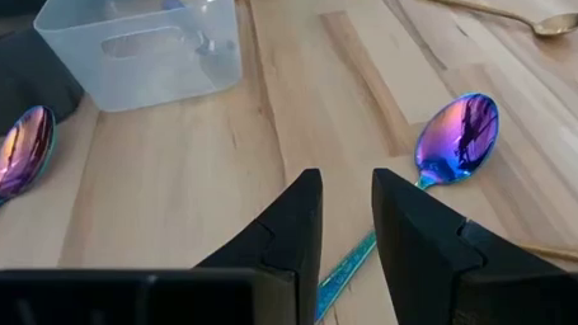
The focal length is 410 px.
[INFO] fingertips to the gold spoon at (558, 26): 34 centimetres.
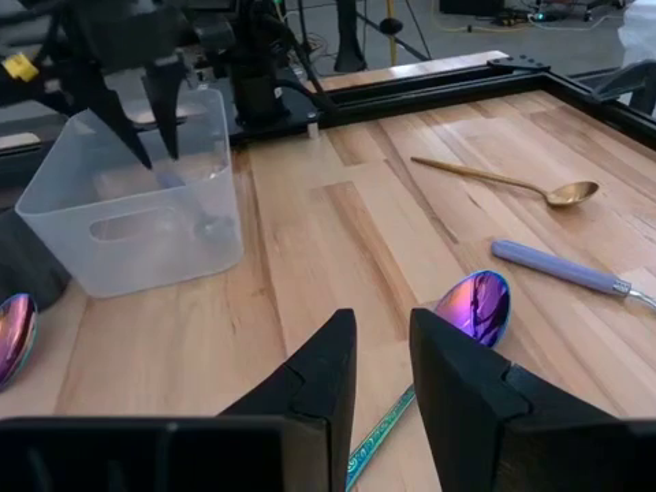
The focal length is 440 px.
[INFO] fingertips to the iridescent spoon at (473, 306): 16 centimetres.
